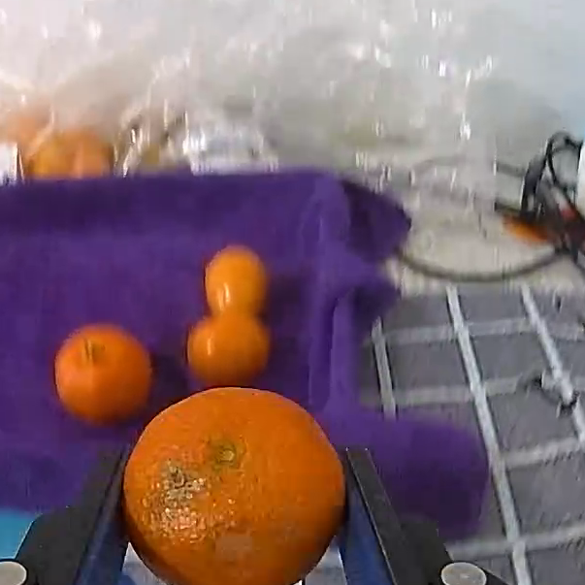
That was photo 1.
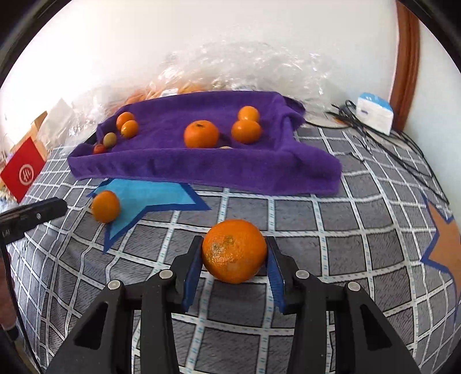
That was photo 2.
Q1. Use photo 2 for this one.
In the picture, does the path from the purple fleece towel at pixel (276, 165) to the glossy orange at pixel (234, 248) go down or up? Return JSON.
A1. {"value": "down"}

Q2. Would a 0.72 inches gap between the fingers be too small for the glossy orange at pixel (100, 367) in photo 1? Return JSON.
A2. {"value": true}

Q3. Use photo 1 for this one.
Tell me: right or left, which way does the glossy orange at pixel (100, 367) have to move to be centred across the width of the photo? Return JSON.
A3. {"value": "right"}

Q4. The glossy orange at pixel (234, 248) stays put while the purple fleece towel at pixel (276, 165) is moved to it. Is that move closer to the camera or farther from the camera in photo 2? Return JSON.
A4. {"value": "closer"}

